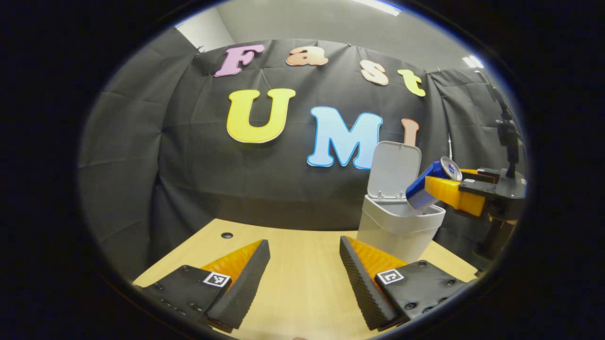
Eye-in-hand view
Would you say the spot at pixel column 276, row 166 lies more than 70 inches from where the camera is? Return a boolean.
False
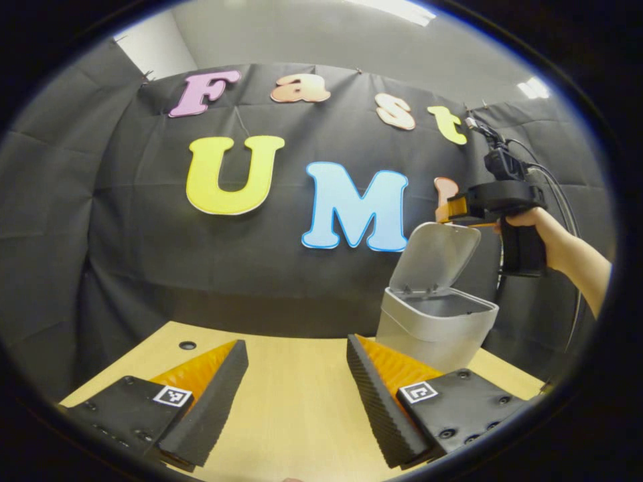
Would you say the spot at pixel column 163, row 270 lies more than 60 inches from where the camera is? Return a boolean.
False
